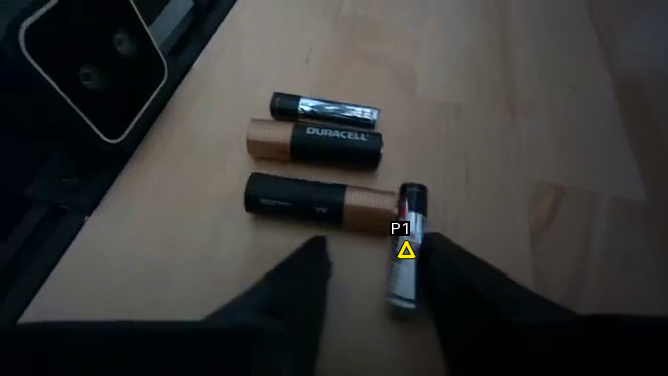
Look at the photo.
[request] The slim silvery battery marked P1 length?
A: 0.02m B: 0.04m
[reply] B
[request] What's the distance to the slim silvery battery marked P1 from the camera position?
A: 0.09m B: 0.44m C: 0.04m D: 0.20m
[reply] A
